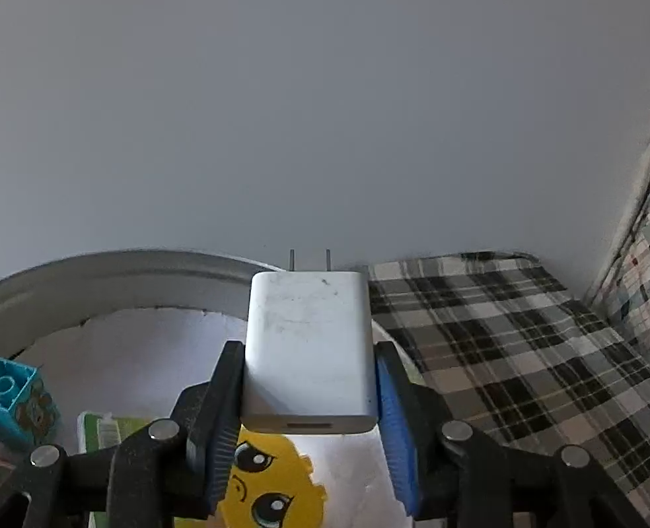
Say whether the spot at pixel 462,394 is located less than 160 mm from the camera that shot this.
no
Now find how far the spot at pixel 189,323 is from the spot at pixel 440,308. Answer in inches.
7.7 in
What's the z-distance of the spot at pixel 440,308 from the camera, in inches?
12.8 in
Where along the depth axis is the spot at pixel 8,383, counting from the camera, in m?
0.149 m
